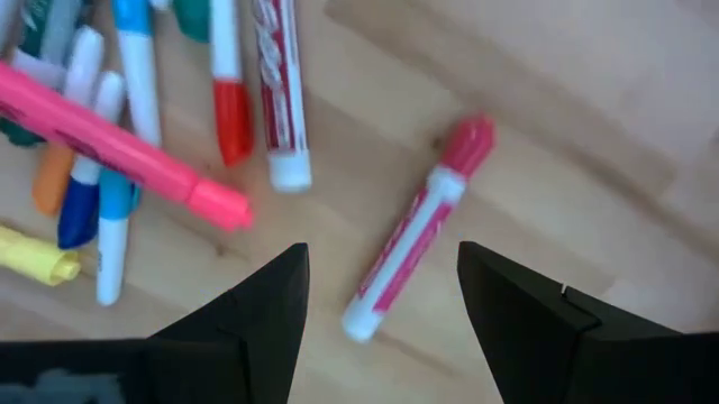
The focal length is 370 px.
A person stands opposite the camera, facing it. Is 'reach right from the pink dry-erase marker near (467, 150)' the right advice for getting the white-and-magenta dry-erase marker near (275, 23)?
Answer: Yes.
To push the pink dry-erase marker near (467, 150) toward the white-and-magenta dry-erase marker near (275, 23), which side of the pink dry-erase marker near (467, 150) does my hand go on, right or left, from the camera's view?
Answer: Right.
